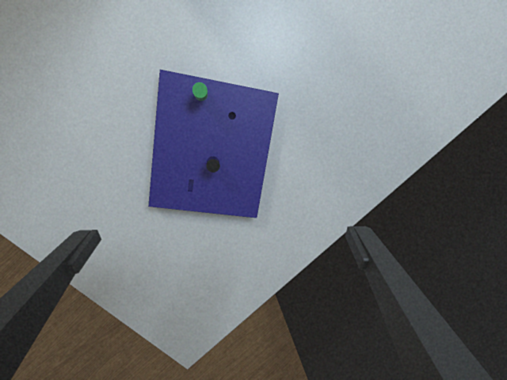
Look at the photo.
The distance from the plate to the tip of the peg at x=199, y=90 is 25 millimeters.
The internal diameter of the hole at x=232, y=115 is 6 millimeters.
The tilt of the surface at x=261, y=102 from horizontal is 0°.
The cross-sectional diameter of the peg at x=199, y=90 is 11 millimeters.
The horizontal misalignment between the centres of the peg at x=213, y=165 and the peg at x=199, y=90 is 56 millimeters.
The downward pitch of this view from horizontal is 74°.
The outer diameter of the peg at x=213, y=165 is 11 millimeters.
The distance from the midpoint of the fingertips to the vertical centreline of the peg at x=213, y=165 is 4 millimeters.
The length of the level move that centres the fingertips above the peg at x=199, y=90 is 60 millimeters.
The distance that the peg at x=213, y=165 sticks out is 21 millimeters.
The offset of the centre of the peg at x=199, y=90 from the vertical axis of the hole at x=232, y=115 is 30 millimeters.
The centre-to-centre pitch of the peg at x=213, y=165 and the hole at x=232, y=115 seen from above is 43 millimeters.
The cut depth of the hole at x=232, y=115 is 10 millimeters.
